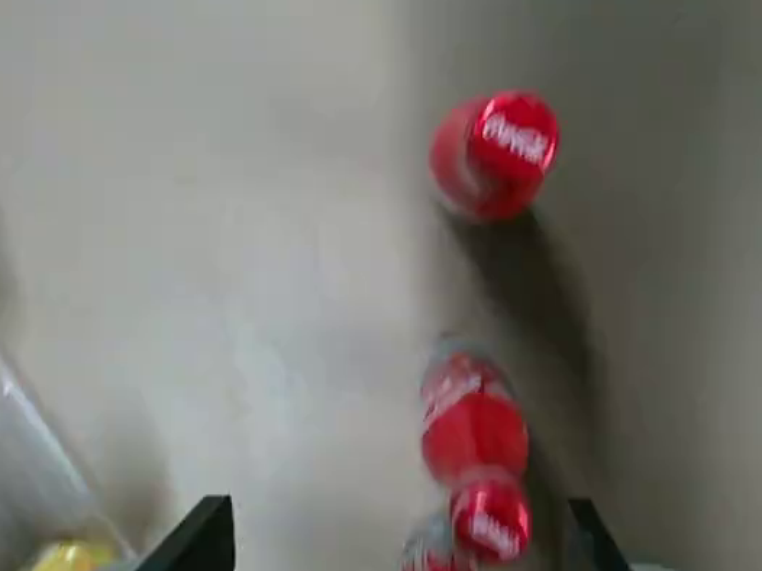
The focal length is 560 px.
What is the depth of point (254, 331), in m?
0.37
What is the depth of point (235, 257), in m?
0.36
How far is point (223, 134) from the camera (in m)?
0.35
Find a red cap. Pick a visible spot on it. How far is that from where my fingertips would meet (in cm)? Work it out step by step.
Where the fingertips would meet: pixel (401, 508), depth: about 15.6 cm
Red cap: pixel (513, 132), depth: about 17.4 cm
Ahead = object depth - fingertip depth = 17.4 - 15.6 = 1.8 cm
Right of the fingertips: about 3.4 cm
Down from the fingertips: about -11.1 cm
Distance = sqrt(ahead^2 + right^2 + down^2) = sqrt(1.8^2 + 3.4^2 + (-11.1)^2) = 11.7 cm
